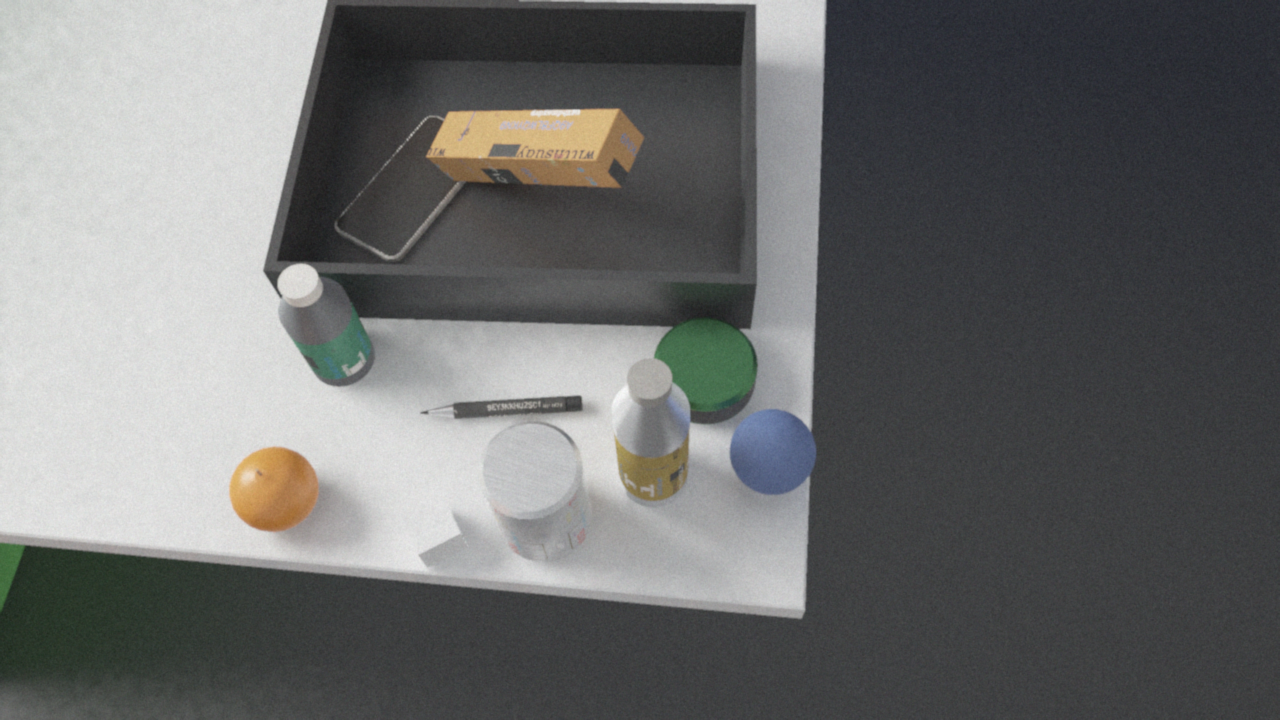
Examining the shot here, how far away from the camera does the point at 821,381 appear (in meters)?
1.781

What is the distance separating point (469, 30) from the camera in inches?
40.94

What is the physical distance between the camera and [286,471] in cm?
82.7

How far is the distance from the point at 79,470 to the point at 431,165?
1.300 feet

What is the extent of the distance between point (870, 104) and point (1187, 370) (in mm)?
724

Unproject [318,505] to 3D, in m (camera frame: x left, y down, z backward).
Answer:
(0.257, 0.116, -0.874)

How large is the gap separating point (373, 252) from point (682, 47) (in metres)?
0.352

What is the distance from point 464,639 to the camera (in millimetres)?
1606

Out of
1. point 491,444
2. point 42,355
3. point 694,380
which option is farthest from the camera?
point 42,355

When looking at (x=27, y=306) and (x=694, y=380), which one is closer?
(x=694, y=380)

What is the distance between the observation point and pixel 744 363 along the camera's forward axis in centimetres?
88.2

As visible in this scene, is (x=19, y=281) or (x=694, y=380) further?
(x=19, y=281)

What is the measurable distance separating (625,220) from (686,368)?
0.580 feet

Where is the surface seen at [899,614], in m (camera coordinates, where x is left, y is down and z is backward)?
(-0.381, 0.374, -1.606)

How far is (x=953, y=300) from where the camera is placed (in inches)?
72.58

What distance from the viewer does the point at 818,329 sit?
1.825m

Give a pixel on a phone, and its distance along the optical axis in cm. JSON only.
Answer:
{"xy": [400, 198], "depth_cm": 99.4}

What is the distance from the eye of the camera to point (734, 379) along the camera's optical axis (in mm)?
876
